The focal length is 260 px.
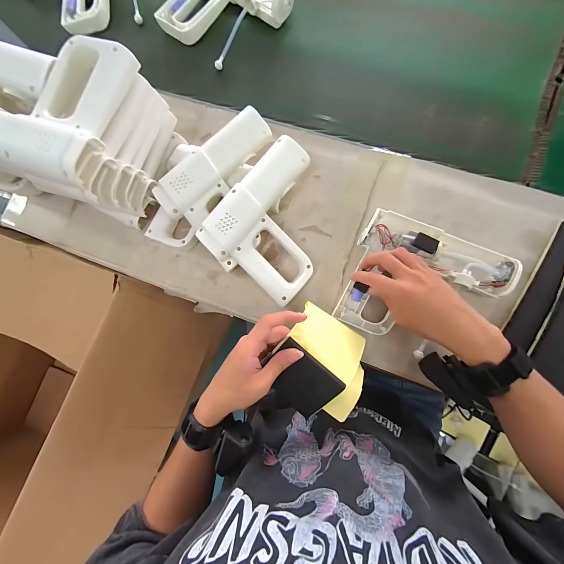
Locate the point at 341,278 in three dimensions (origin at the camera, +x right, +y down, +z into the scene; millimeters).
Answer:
(98, -6, 420)

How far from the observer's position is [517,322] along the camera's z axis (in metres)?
0.37

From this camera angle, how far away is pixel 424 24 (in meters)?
0.47

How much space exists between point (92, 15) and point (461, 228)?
0.81 m

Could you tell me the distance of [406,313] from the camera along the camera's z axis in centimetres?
31.0

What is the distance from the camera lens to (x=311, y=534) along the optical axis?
8.55 inches

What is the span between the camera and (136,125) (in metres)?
0.36

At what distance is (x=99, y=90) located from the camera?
31.3 centimetres

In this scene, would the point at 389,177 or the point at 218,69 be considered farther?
the point at 218,69

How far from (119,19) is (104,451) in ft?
2.83

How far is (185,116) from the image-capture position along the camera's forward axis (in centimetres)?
47.1

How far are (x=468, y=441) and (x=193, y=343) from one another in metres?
1.00

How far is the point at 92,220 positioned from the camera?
469 millimetres

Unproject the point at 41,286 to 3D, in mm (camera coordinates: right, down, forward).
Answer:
(-495, 10, 532)

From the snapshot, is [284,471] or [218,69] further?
[218,69]

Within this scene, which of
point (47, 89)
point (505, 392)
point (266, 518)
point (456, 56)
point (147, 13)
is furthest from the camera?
point (147, 13)

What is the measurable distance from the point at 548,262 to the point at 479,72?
13.61 inches

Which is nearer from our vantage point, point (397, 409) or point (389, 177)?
point (389, 177)

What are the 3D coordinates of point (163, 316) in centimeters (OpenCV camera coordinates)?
(-24.8, 7.2, 54.1)

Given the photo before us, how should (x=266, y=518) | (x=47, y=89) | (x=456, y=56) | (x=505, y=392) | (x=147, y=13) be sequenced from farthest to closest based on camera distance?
(x=147, y=13) > (x=456, y=56) > (x=47, y=89) > (x=505, y=392) > (x=266, y=518)

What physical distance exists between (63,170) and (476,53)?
0.67m

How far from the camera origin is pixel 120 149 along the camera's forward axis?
35.6cm

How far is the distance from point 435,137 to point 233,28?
433mm
